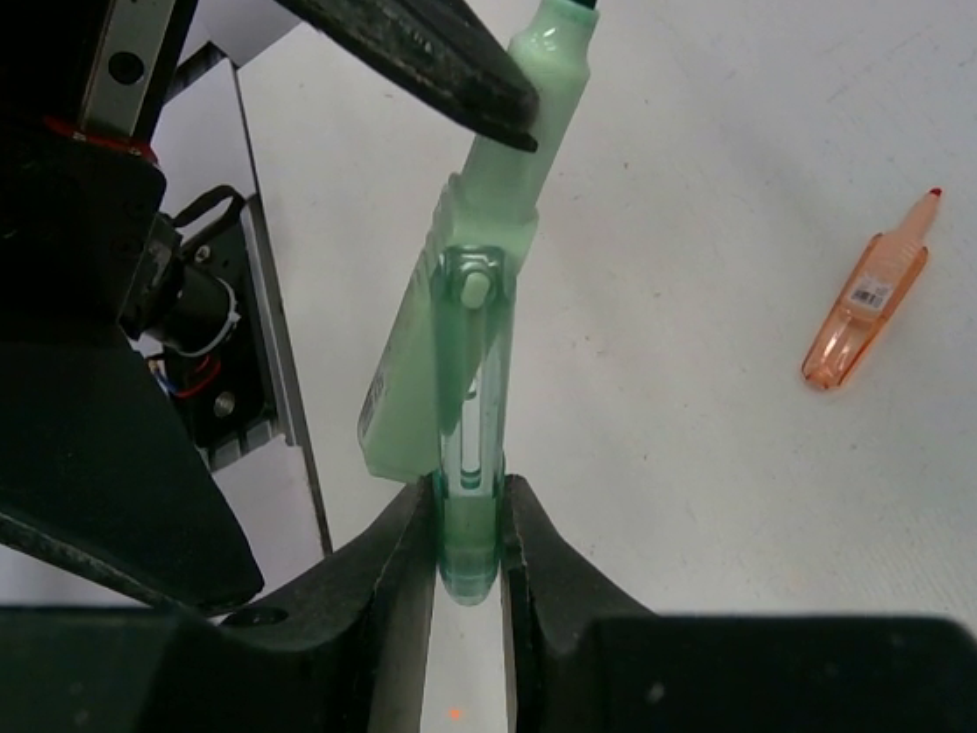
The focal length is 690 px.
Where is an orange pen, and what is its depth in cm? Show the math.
Pixel: (865, 315)
Opposite edges: (813, 386), (939, 188)
Span in the image = sqrt((939 - 813)**2 + (386 - 188)**2) = 235 px
Physical span ~ 11.9 cm
Distance = focal length * physical span / span in the image = 690 * 11.9 / 235 = 34.9 cm
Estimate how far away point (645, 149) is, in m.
0.424
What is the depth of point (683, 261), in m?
0.389
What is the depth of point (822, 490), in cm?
32.3
